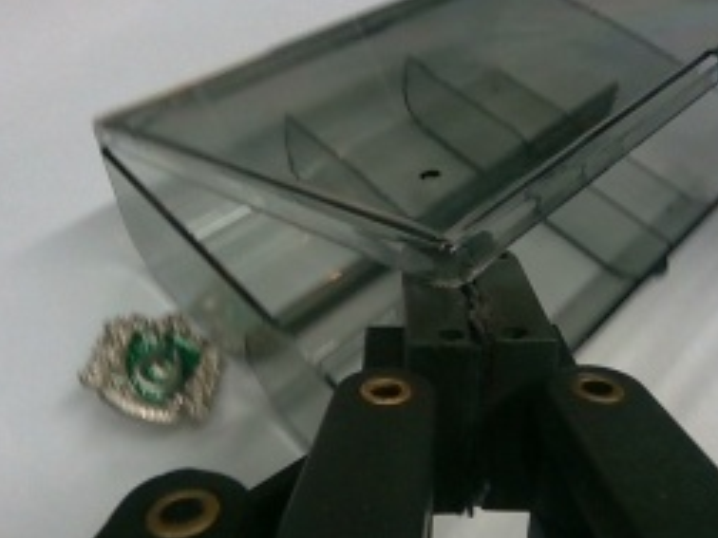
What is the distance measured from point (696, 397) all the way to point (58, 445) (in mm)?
183

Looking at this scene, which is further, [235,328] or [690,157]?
[690,157]

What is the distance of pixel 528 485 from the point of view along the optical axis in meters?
0.08

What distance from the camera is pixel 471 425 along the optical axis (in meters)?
0.08

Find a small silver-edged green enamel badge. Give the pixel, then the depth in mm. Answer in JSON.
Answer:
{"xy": [149, 365], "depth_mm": 165}

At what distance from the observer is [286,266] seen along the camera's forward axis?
0.20m

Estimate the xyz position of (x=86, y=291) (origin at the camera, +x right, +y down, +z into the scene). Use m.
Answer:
(-0.081, 0.007, 0.190)

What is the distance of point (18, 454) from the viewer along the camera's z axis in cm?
15.9

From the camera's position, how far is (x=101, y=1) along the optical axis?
285 mm

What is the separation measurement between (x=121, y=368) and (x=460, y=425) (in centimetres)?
11.1

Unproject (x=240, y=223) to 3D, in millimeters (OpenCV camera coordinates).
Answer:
(-39, -15, 209)

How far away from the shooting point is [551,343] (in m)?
0.08

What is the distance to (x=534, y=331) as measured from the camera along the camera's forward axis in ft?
0.26

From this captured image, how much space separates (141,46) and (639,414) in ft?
0.85

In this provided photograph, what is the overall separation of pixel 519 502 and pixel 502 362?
1.9cm

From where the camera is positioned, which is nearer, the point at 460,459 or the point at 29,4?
the point at 460,459

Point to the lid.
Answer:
(462, 143)

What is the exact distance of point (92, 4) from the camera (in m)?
0.28

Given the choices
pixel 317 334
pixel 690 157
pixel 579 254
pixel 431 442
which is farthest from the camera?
pixel 690 157
